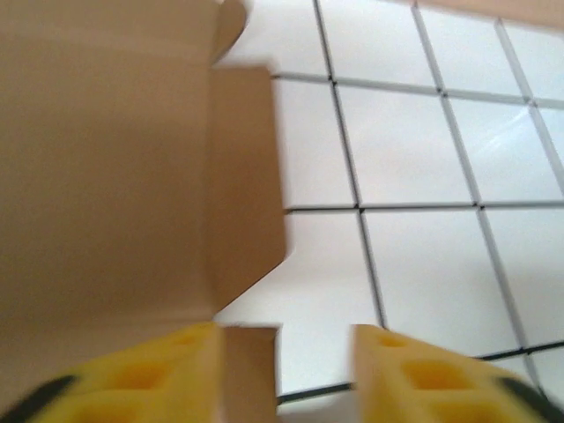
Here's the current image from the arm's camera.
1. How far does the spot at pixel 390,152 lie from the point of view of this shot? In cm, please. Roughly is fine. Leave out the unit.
25
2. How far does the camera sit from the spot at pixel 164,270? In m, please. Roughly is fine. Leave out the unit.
0.18
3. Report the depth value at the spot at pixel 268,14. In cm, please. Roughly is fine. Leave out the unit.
26
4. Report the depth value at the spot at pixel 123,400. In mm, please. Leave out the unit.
58
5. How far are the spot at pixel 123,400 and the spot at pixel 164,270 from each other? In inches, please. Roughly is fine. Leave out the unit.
5
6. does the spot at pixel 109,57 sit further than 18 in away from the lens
no
